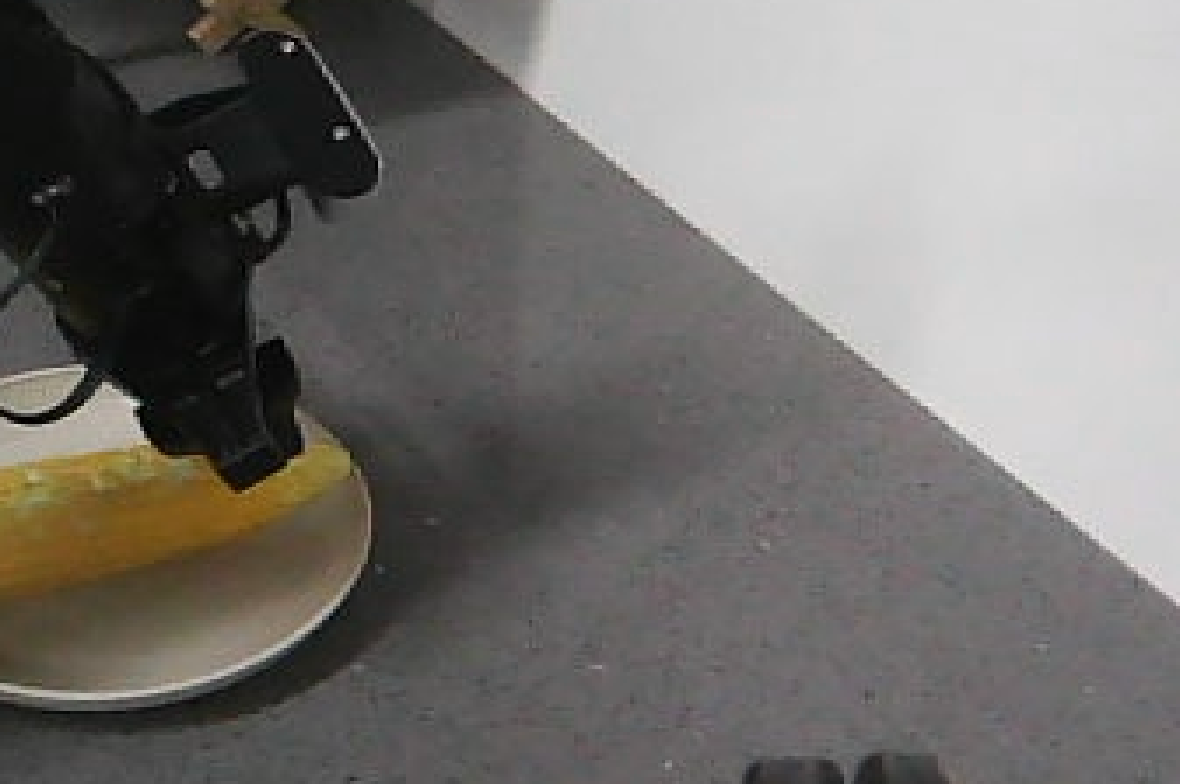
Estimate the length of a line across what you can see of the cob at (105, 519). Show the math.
Actual size ≈ 4.7 cm
Opposite edges: (94, 453), (115, 570)
Size in pixels = sqrt((115 - 94)^2 + (570 - 453)^2) = 119 px
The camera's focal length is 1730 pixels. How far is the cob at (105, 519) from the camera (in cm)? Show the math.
Depth = focal length * actual size / size in pixels = 1730 * 4.7 / 119 = 68.3 cm
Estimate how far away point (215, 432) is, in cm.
60.3
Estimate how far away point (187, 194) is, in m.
0.567
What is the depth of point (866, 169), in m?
0.907
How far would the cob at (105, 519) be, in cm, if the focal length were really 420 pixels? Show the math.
Depth = focal length * actual size / size in pixels = 420 * 4.7 / 119 = 16.6 cm
